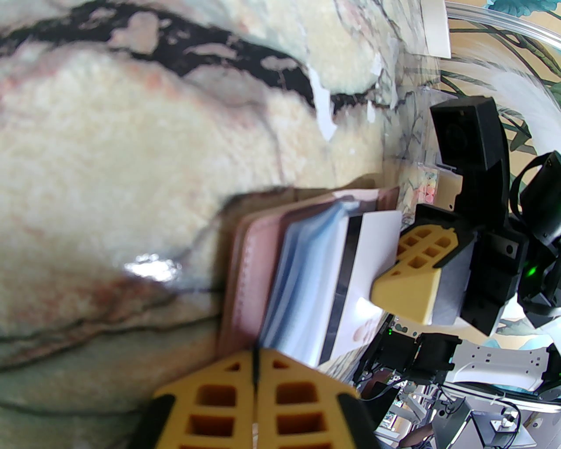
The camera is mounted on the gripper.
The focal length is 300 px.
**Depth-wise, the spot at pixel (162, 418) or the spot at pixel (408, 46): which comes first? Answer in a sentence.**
The spot at pixel (162, 418) sits closer.

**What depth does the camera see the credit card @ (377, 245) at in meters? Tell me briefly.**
Somewhere near 0.134 m.

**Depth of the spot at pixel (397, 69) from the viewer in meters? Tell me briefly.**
About 0.172 m.

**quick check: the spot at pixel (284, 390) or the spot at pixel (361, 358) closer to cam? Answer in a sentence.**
The spot at pixel (284, 390) sits closer.

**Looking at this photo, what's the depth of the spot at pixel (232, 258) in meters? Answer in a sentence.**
I'd say 0.075 m.

